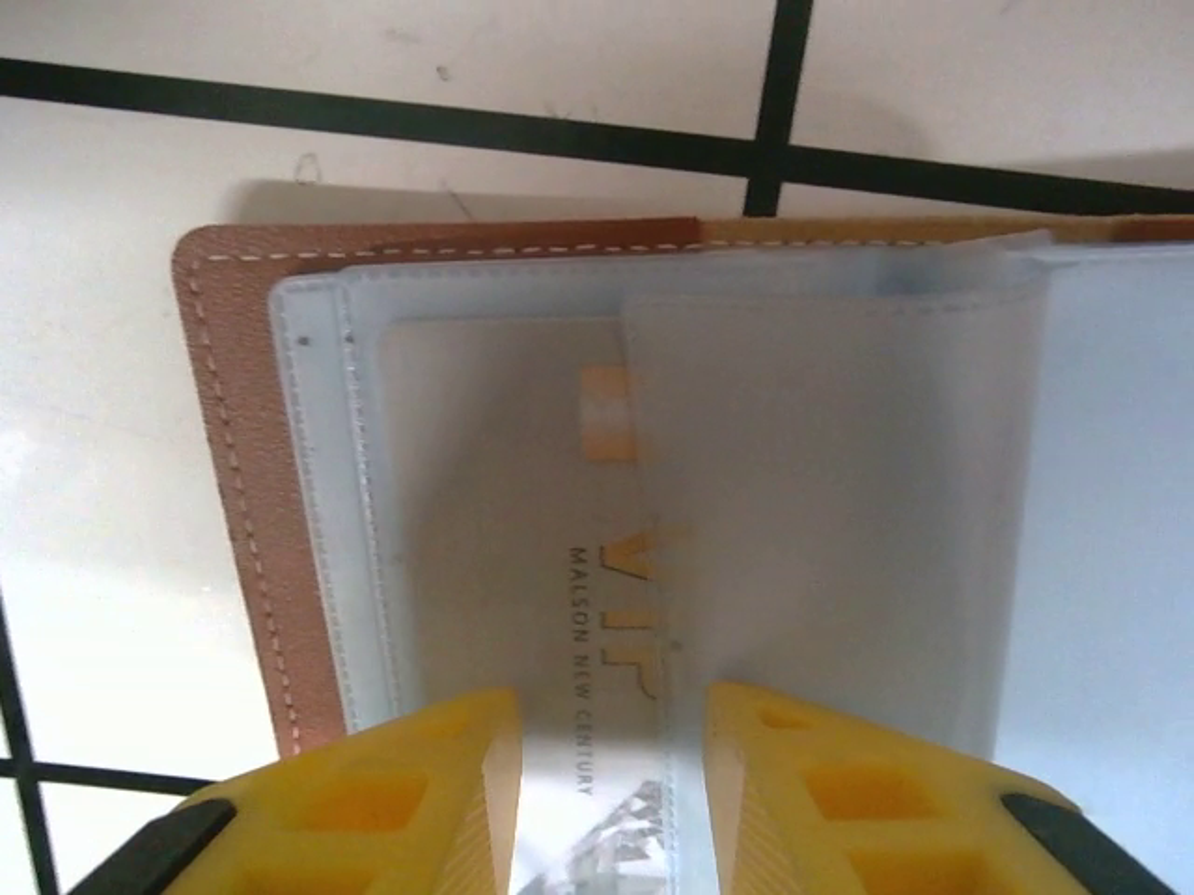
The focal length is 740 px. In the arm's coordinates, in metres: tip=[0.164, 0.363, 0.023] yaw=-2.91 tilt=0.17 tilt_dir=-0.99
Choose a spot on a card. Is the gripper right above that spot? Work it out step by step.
Card: at (523, 541)
Going straight down, the gripper lands at: (613, 711)
Offset right in the picture ≈ -0.011 m
Offset up in the picture ≈ 0.024 m
Picture right, in the arm's axes = (cos(yaw), sin(yaw)) = (cos(-2.91), sin(-2.91)) = (-0.973, -0.230)
Picture up, in the arm's axes = (-sin(yaw), cos(yaw)) = (0.230, -0.973)
Move = offset right × picture right + offset up × picture up = -0.011 × (-0.973, -0.230) + 0.024 × (0.230, -0.973) = (0.016, -0.021) m
Goal = tip + move = (0.164, 0.363) + (0.016, -0.021) = (0.180, 0.342) m
Length of the move = √(0.016² + (-0.021)²) = 0.026 m
Lined up (within 0.02 m)? 0.026 ≥ 0.02, so no
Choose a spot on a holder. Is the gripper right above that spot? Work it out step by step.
Holder: at (228, 485)
Going straight down, the gripper lands at: (613, 711)
Offset right in the picture ≈ -0.051 m
Offset up in the picture ≈ 0.029 m
Picture right, in the arm's axes = (cos(yaw), sin(yaw)) = (cos(-2.91), sin(-2.91)) = (-0.973, -0.230)
Picture up, in the arm's axes = (-sin(yaw), cos(yaw)) = (0.230, -0.973)
Move = offset right × picture right + offset up × picture up = -0.051 × (-0.973, -0.230) + 0.029 × (0.230, -0.973) = (0.056, -0.016) m
Goal = tip + move = (0.164, 0.363) + (0.056, -0.016) = (0.220, 0.347) m
Length of the move = √(0.056² + (-0.016)²) = 0.058 m
Lined up (within 0.02 m)? 0.058 ≥ 0.02, so no
